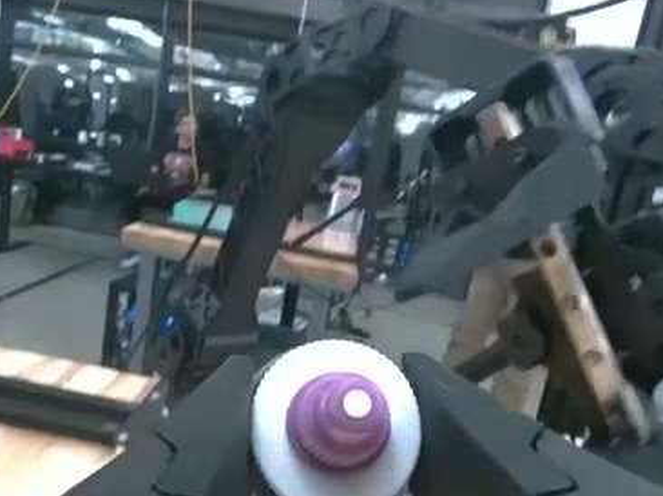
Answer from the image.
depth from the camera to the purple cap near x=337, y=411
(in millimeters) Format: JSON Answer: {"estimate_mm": 83}
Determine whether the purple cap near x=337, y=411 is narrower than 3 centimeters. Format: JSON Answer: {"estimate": true}
